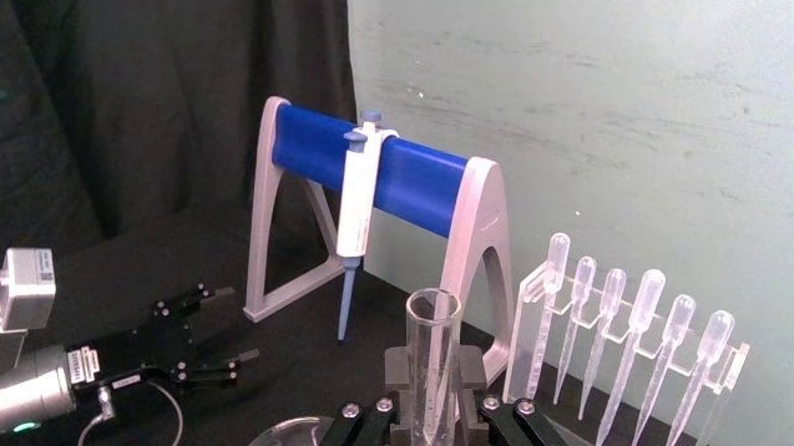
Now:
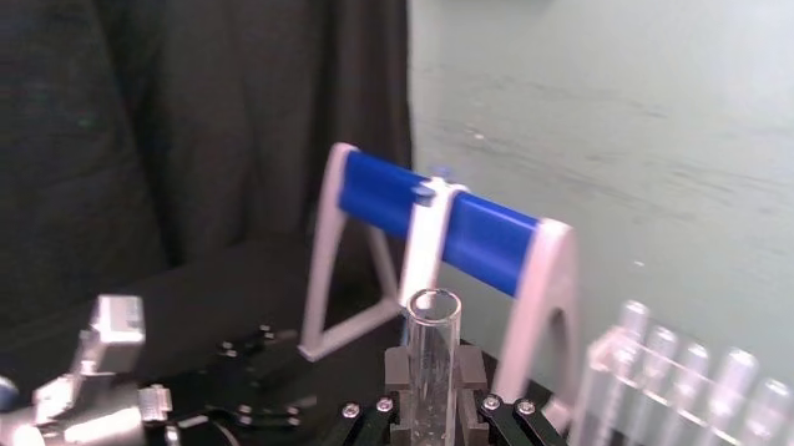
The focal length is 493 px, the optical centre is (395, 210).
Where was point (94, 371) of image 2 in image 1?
[3, 329]
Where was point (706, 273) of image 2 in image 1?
[637, 218]
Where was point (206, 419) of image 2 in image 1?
[139, 378]
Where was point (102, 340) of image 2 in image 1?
[10, 295]
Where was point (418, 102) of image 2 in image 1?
[358, 62]
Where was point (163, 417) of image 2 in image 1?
[92, 379]
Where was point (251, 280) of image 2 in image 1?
[191, 248]
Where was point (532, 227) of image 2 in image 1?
[463, 167]
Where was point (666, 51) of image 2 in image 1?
[595, 1]
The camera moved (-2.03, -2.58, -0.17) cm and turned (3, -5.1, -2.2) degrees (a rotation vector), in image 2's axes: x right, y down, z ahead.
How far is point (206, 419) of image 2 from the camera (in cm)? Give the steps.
Same point in image 1: (139, 378)
Lens distortion: small
Corrected for the turn = (139, 378) rotated by (-3, 5.1, 2.2) degrees = (182, 391)
Disparity in y = 391 - 419 = -28 px
Pixels from centre = 391 - 210 = 181 px
Depth = (focal length · move down - pixels from centre · move ahead) / disparity = (493 · (-2.58) - 181 · (-0.17)) / (-28) = (-1271.94 - (-30.77)) / (-28) = -1241.17 / (-28) = 44.3 cm
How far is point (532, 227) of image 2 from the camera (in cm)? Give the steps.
Same point in image 1: (463, 167)
Lens distortion: small
Corrected for the turn = (463, 167) rotated by (-3, 5.1, 2.2) degrees = (509, 196)
Disparity in y = 196 - 227 = -31 px
Pixels from centre = 196 - 210 = -14 px
Depth = (focal length · move down - pixels from centre · move ahead) / disparity = (493 · (-2.58) - (-14) · (-0.17)) / (-31) = (-1271.94 - 2.38) / (-31) = -1274.32 / (-31) = 41.1 cm
